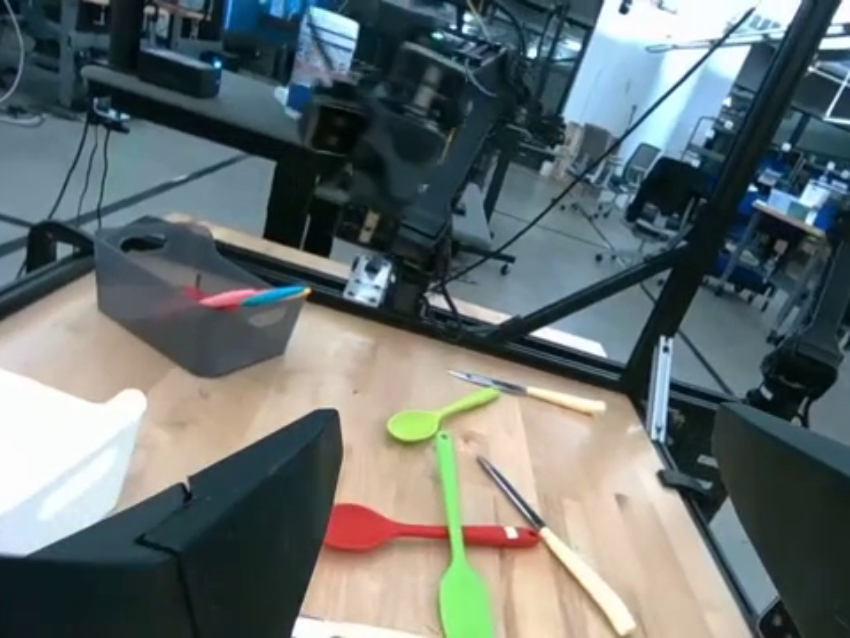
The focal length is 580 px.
### Going 510 millimetres along the direction the fingers point: short of the green spoon near 463,596 still?
No

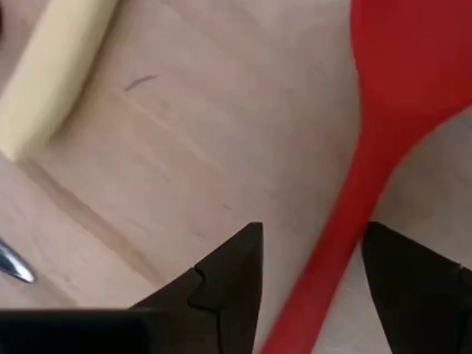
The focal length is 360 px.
### Going 40 millimetres along the direction the fingers point: short of the cream-handled knife near 29,111 still?
No

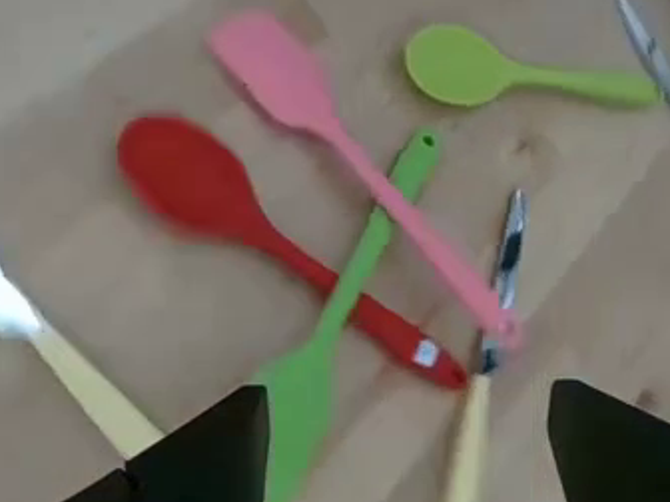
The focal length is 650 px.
### Going 200 millimetres along the direction the fingers point: short of the red spoon near 186,174 still?
No

